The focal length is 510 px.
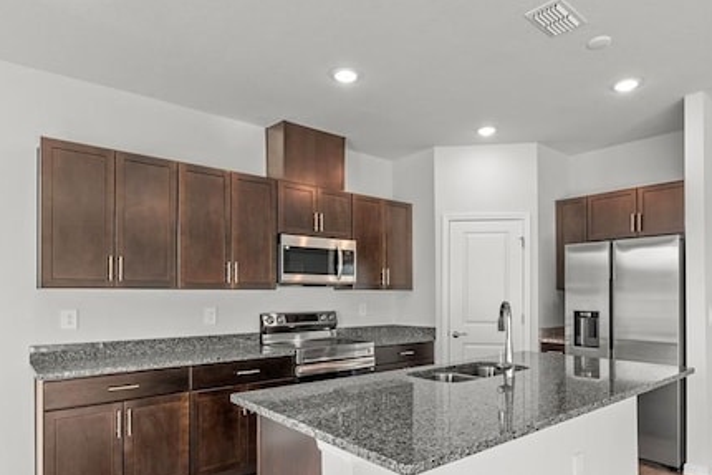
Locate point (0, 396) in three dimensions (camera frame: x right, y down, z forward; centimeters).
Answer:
(-213, 97, 314)

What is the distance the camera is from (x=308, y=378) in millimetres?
3706

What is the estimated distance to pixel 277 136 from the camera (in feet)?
14.2

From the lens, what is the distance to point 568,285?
13.8ft

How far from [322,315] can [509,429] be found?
126 inches

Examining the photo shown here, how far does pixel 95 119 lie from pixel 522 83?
2.88m

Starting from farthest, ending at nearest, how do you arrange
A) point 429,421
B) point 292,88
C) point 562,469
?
point 292,88
point 562,469
point 429,421

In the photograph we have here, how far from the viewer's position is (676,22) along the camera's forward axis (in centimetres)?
258

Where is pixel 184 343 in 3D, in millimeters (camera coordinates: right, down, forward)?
(-1258, 796, 3799)

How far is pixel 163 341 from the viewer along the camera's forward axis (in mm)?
3705

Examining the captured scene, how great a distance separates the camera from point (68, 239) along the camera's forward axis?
10.3 feet

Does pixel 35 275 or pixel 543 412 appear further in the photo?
pixel 35 275

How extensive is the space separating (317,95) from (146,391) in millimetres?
2245

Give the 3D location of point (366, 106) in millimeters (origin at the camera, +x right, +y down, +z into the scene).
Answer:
(94, -970, 3920)

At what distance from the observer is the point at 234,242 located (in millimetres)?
3788

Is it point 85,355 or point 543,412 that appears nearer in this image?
point 543,412

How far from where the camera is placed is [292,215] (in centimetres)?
413

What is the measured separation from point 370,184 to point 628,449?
347cm

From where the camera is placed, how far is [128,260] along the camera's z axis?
3.33 meters

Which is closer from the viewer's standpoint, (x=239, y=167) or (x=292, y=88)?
(x=292, y=88)

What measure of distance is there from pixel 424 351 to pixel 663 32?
10.1 ft

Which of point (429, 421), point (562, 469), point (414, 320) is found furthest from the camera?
point (414, 320)

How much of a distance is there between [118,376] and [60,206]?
1055mm
